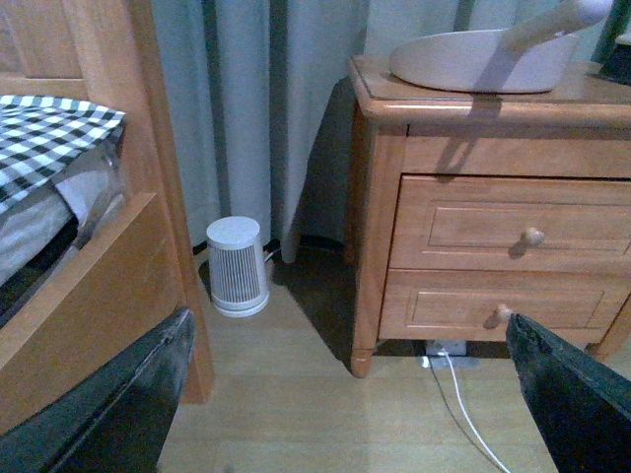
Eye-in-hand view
Ignore everything else; how wide is the small white ribbed fan seen at (237,267) (millimetres)? A rough figure will do. Don't use digits.
Answer:
one hundred nineteen millimetres
Give an estimate of the overall length of the small white ribbed fan seen at (237,267). I need it in millimetres. A rough figure will do. Don't use digits.
Answer:
two hundred twenty-one millimetres
Which of the pale blue curtain seen at (256,108) and the wooden nightstand seen at (492,227) is at the front, depth-wise?
Answer:
the wooden nightstand
Measure the small white ribbed fan seen at (237,267) to the wooden nightstand seen at (492,227), straight line. I need it in millimetres. A rough figure will do. Don't use digits.
Answer:
four hundred ninety-seven millimetres
